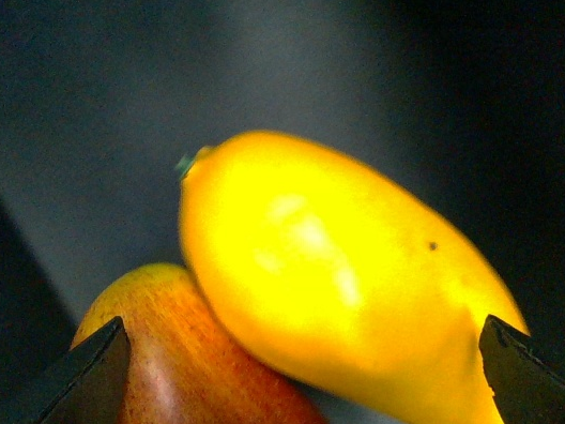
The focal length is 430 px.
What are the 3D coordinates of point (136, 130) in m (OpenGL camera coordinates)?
(-0.051, 0.029, -0.149)

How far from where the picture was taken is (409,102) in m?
0.166

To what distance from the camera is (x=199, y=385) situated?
9.3 centimetres

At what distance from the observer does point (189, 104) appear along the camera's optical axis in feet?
0.503

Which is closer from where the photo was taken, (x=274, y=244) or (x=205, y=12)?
(x=274, y=244)

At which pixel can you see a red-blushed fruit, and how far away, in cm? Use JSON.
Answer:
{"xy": [197, 400], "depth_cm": 9.2}

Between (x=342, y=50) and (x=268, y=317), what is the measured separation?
0.373 ft

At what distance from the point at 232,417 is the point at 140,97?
0.112 meters

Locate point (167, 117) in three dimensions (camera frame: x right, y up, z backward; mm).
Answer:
(-41, 34, -151)

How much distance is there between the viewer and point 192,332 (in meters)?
0.099

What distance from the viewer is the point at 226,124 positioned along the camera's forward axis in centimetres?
15.4

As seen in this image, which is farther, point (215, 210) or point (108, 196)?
point (108, 196)

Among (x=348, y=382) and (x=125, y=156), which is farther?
(x=125, y=156)

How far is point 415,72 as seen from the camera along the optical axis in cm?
16.9

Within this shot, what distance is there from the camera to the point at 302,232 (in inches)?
3.64

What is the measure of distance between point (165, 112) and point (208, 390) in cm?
9.8

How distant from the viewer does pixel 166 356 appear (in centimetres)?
9.5

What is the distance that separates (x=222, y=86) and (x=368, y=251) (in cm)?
9.3
